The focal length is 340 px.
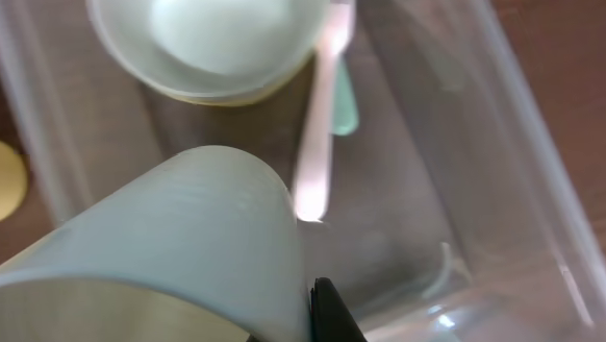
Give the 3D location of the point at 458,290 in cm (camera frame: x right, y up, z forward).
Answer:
(10.2, -7.8, 22.1)

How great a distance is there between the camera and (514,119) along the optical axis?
0.23m

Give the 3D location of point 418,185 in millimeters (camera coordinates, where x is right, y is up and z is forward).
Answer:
(76, -9, 226)

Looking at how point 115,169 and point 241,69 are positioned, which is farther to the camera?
point 115,169

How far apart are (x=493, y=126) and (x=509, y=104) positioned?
1.9 cm

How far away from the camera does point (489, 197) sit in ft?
0.74

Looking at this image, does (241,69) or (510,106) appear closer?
(241,69)

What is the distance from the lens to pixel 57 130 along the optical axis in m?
0.23

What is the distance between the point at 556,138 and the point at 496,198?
5.9 cm

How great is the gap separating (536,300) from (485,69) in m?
0.16

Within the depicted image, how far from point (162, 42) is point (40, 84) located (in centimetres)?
11.7

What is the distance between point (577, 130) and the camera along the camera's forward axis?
0.23m

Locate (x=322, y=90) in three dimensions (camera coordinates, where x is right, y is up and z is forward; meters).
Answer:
(0.012, 0.053, 0.224)

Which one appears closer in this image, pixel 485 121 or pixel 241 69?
pixel 241 69

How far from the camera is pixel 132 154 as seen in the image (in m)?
0.23

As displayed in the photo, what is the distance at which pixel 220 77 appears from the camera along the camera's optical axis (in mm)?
178

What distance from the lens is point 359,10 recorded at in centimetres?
23.4

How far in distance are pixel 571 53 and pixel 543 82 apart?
29mm

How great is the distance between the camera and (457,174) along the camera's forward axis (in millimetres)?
226

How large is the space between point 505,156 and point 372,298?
13.0 cm

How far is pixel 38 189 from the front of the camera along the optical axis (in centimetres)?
22.6
